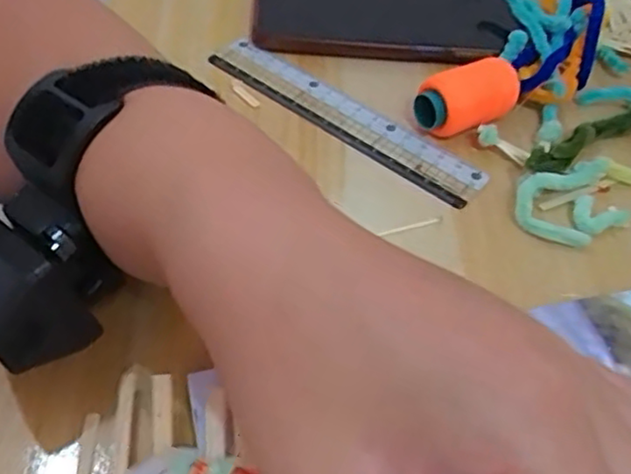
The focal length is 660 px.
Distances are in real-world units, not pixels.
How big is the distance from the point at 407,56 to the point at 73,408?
0.832 feet

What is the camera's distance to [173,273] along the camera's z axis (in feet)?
0.555

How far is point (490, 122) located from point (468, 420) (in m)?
0.226

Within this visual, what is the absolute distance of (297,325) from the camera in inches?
5.76

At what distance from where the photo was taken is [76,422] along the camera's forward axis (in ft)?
0.733

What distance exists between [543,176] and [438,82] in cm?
6.7

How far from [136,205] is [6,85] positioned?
11.4cm

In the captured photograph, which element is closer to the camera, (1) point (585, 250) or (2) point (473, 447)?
(2) point (473, 447)

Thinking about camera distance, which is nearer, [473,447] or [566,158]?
[473,447]

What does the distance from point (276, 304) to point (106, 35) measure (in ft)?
0.511

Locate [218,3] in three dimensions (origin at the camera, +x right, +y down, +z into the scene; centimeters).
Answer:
(-5.8, -13.9, 39.6)

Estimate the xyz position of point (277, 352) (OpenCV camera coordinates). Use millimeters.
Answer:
(-8, 26, 146)

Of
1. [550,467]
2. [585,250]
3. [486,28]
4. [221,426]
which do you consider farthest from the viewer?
[486,28]

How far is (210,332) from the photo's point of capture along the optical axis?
0.511 ft

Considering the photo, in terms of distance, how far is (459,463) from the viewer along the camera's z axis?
0.421ft

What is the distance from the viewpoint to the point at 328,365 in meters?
0.139

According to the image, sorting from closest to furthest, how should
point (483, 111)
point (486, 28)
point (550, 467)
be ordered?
point (550, 467) < point (483, 111) < point (486, 28)

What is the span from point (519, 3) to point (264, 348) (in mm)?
311

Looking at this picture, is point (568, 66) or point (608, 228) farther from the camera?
point (568, 66)

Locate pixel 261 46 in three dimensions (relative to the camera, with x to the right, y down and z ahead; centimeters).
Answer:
(-3.0, -10.5, 36.5)

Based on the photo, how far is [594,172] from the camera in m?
0.312

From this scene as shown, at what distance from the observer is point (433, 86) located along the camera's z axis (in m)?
0.318

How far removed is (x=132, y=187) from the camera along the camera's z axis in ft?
0.599
